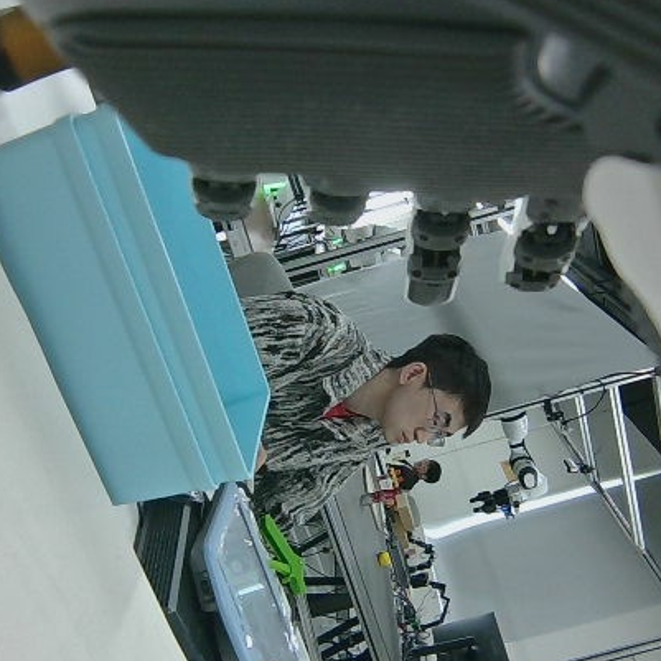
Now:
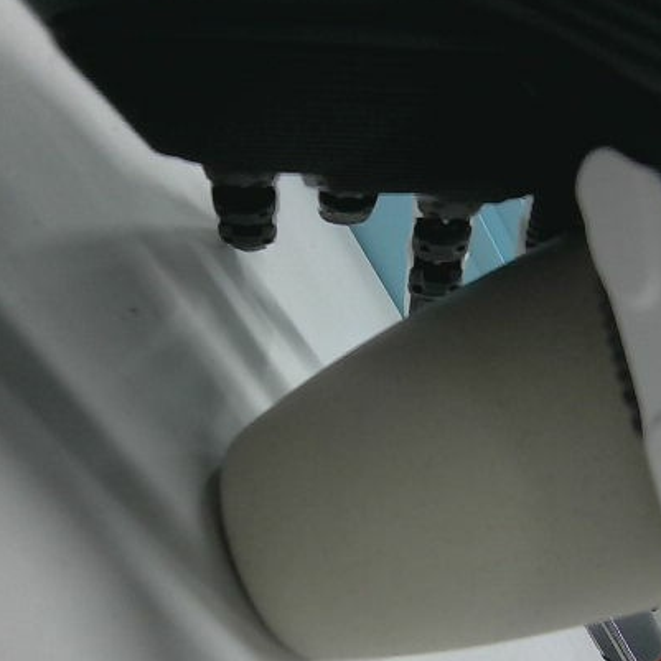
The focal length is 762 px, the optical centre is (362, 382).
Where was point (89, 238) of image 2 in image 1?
out of view
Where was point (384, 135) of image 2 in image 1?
moved
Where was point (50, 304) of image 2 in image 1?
out of view
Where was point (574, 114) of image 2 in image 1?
on the gripper
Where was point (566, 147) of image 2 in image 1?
on the gripper
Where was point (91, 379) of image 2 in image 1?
out of view
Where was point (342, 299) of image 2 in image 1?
out of view
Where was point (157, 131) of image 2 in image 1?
on the gripper
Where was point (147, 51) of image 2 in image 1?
on the gripper
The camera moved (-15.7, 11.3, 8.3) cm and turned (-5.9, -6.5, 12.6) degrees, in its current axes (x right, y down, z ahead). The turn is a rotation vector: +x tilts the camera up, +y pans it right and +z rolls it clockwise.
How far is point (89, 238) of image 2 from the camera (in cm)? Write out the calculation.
Same point in image 1: out of view, so can't triangulate
Depth ~ 16.6 cm
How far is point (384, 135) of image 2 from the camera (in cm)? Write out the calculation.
Same point in image 1: it moved, so can't triangulate
Depth ~ 8.8 cm
